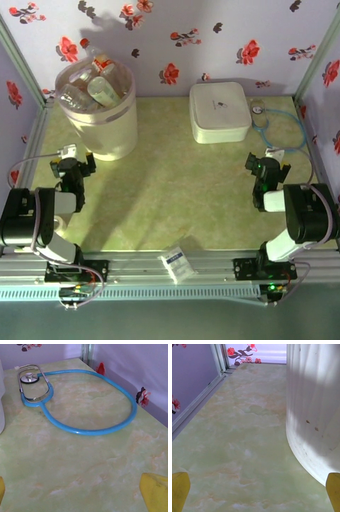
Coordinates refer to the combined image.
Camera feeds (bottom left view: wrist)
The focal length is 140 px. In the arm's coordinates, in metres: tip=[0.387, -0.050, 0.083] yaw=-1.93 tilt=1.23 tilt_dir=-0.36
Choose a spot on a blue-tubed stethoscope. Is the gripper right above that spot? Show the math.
Blue-tubed stethoscope: pixel (96, 431)
Going straight down, the gripper lands at: (71, 511)
Offset right in the picture ~ 0.041 m
Offset up in the picture ~ 0.107 m
Picture right, in the arm's axes = (cos(yaw), sin(yaw)) = (cos(-1.93), sin(-1.93)) = (-0.352, -0.936)
Picture up, in the arm's axes = (-sin(yaw), cos(yaw)) = (0.936, -0.352)
Move = offset right * picture right + offset up * picture up = 0.041 * (-0.352, -0.936) + 0.107 * (0.936, -0.352) = (0.086, -0.076) m
Target = tip + move = (0.387, -0.050) + (0.086, -0.076) = (0.473, -0.126) m
Distance to move = sqrt(0.086**2 + (-0.076)**2) = 0.115 m
Lined up (within 0.02 m)? 0.115 >= 0.02, so no
